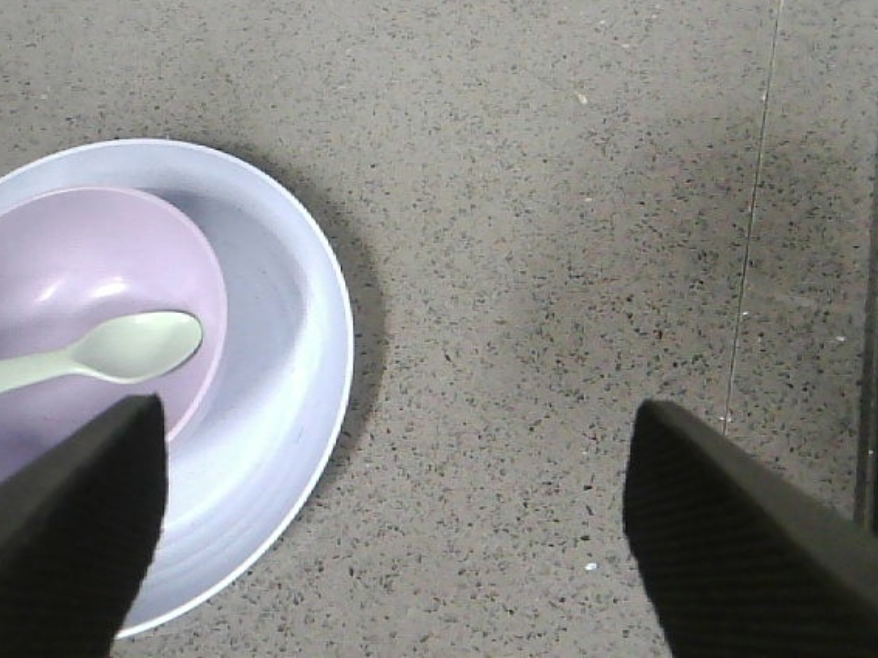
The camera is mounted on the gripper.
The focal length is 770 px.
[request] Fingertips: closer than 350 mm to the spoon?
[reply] yes
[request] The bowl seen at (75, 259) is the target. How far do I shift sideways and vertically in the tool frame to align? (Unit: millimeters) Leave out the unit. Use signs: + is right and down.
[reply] (-150, 59)
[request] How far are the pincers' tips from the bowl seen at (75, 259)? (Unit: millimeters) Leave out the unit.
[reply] 285
